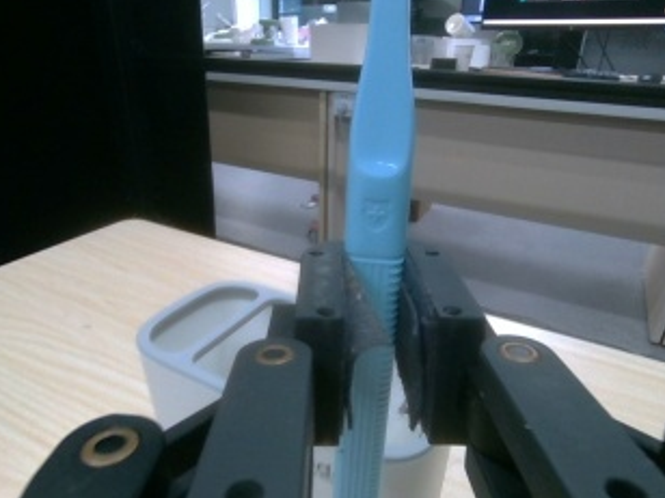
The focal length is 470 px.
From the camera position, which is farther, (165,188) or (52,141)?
(165,188)

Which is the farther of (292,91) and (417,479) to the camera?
(292,91)

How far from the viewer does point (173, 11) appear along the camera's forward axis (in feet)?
3.833

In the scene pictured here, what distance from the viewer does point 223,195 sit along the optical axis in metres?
2.568

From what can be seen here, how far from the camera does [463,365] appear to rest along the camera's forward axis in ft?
0.247

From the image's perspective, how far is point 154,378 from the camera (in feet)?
0.708

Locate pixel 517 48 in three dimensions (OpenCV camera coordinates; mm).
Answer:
(635, -691, 1610)

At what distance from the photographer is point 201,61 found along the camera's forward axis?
118.8 cm

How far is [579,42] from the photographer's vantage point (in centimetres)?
159.8

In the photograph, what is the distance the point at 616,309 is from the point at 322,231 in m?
1.062

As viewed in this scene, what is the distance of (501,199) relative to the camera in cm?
143.2

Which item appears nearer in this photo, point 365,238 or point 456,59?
point 365,238

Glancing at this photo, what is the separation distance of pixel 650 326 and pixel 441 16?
49.93 inches

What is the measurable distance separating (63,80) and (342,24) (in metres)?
0.813

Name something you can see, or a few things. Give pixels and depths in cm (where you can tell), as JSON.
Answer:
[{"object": "holder cup", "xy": [199, 341]}, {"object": "toothbrush", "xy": [378, 184], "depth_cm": 8.8}]

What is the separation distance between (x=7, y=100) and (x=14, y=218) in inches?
10.73

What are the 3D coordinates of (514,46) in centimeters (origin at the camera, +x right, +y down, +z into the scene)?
(62.3, -69.3, 159.8)

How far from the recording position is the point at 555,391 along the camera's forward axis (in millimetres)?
61
